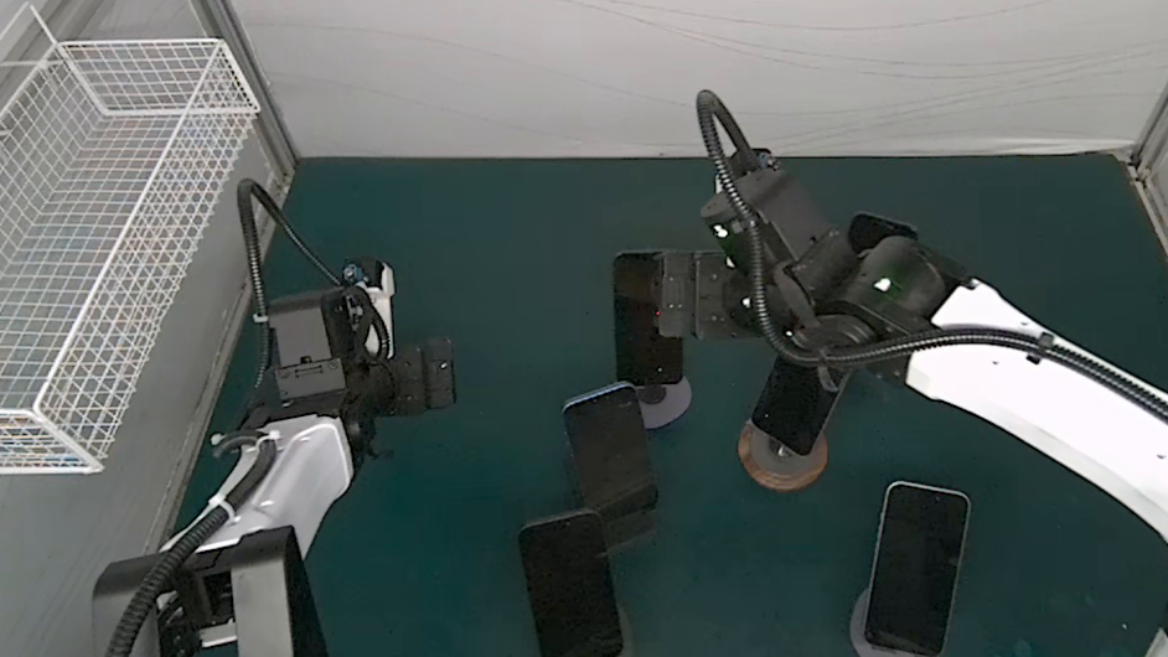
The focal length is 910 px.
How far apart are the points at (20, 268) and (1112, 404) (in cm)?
78.8
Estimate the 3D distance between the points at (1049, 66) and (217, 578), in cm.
108.1
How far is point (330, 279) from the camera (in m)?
0.805
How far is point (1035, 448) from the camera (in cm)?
52.5
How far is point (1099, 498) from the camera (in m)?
0.506
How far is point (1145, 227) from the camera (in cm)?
118.9
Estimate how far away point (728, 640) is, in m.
0.840
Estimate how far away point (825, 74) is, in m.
1.186
